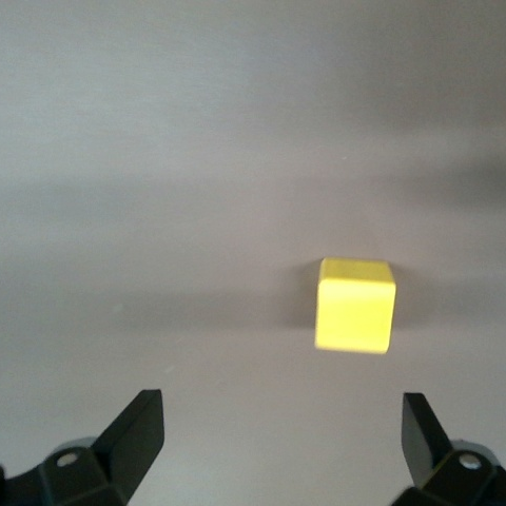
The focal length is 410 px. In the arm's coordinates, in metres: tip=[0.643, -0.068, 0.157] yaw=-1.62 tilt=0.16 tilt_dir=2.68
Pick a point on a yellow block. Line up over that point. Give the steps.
Yellow block: at (356, 289)
Going straight down, the gripper lands at: (311, 278)
Offset right in the image ≈ 0.034 m
Offset up in the image ≈ 0.009 m (as if seen from straight overhead; perspective puts the point's pixel below the landing spot)
Image right, in the arm's axes = (cos(yaw), sin(yaw)) = (cos(-1.62), sin(-1.62)) = (-0.049, -0.999)
Image up, in the arm's axes = (-sin(yaw), cos(yaw)) = (0.999, -0.049)
Move = offset right × image right + offset up × image up = 0.034 × (-0.049, -0.999) + 0.009 × (0.999, -0.049) = (0.007, -0.034) m
Goal = tip + move = (0.643, -0.068) + (0.007, -0.034) = (0.650, -0.102) m
Length of the move = √(0.007² + (-0.034)²) = 0.035 m
Already lined up (within 0.02 m)? 0.035 ≥ 0.02, so no
